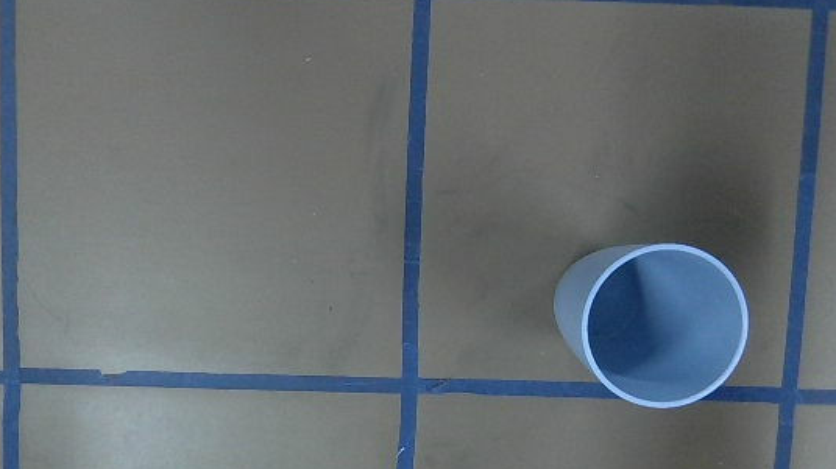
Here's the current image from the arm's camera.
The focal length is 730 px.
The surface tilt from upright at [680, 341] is 4 degrees.
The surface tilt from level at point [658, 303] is 82 degrees.
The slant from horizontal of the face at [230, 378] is 0 degrees.
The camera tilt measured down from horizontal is 86 degrees.
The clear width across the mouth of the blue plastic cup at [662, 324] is 7.2cm.
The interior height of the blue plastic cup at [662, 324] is 10.5cm.
